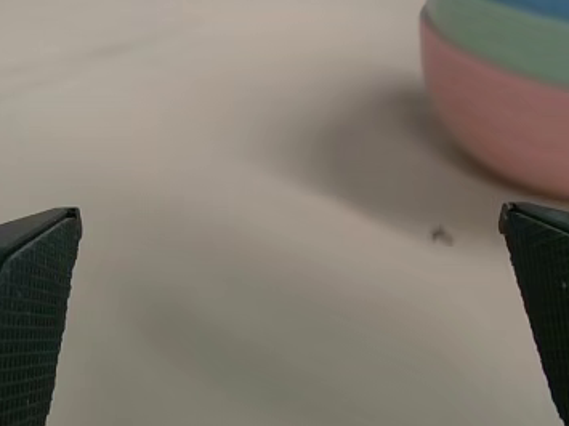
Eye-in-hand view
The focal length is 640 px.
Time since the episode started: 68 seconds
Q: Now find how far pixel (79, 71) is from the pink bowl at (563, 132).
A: ~25.1 cm
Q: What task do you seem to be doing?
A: It isn't clear, but my gripper is open and holding nothing near a rounded, colourful object.
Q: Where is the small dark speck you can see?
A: On the pale surface
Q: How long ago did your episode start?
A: It started 68 seconds ago.
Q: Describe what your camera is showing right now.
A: Between two dark, ridged gripper fingers there is a blurry pale surface with a small dark speck on it, and part of a rounded pink, green and blue object shows at the upper right.
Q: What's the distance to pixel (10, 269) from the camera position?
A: ~7.2 cm
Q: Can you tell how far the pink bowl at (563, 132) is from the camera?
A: ~22.4 cm
